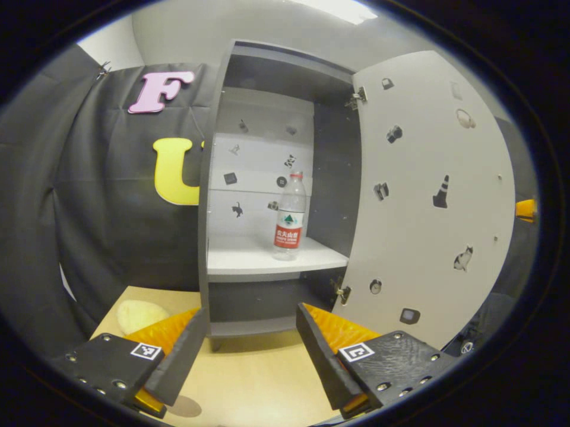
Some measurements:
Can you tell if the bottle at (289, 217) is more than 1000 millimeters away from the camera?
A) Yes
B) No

B

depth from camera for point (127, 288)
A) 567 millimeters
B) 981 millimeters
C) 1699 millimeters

A

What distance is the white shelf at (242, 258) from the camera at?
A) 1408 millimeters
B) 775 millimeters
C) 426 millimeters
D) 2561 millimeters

C

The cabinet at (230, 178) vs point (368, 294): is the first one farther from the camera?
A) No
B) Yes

B

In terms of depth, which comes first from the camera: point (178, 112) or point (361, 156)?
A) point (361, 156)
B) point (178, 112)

A

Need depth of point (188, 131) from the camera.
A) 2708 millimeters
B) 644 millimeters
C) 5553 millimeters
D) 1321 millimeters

B

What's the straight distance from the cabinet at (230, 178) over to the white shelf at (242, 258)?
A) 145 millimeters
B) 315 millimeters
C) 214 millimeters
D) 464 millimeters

B

